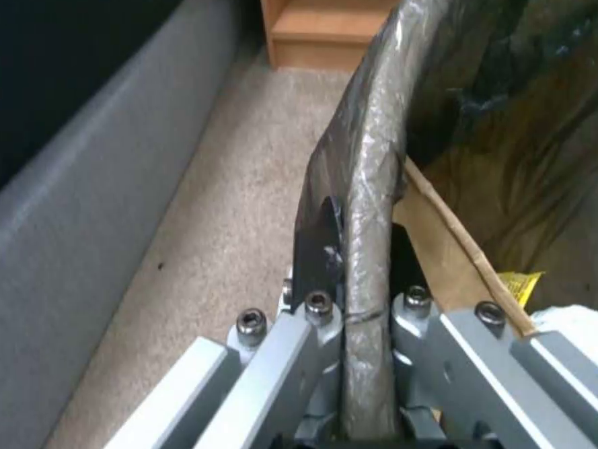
| the surface at column 140, row 312 vs the surface at column 2, row 15 nearer | the surface at column 2, row 15 |
| depth at the surface at column 3, row 209 | 29.4 centimeters |
| the surface at column 270, row 230/the surface at column 372, row 359 farther from lens | the surface at column 270, row 230 |
| camera depth of the surface at column 207, row 60 | 61.5 centimeters |
| the surface at column 559, row 9 z-depth | 14.4 centimeters |
